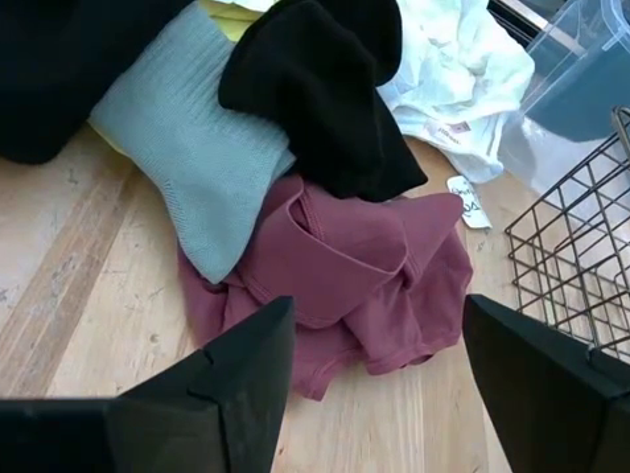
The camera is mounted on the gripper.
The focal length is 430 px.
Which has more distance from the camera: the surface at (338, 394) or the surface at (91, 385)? the surface at (338, 394)
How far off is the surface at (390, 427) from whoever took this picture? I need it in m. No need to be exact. 0.23 m
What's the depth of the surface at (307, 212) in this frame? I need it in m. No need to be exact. 0.22 m
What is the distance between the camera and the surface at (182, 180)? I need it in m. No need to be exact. 0.21 m
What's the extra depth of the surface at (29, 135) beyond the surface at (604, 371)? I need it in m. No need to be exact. 0.12 m
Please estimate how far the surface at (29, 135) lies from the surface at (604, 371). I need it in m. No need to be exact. 0.22 m
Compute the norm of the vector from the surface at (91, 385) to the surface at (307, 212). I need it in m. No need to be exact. 0.12 m
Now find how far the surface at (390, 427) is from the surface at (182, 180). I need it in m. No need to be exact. 0.17 m
